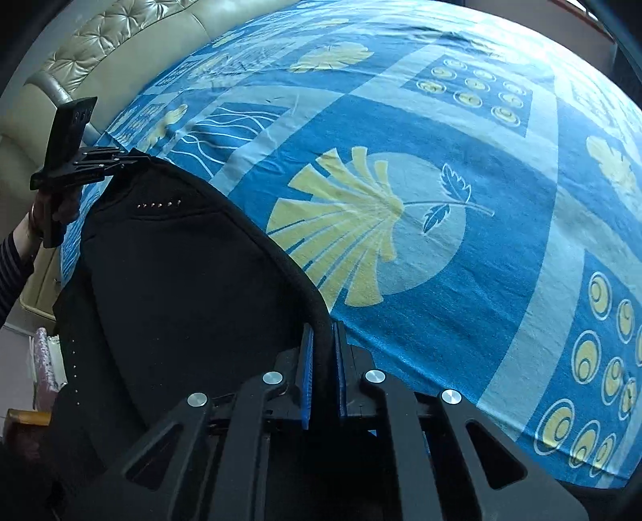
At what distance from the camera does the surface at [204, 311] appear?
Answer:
About 148 mm from the camera.
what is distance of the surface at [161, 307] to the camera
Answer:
That's 156 mm.
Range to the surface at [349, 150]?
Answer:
Around 183 mm.
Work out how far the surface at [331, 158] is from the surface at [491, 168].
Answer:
It's about 131 mm.
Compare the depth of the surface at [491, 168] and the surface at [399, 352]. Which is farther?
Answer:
I'd go with the surface at [491, 168].
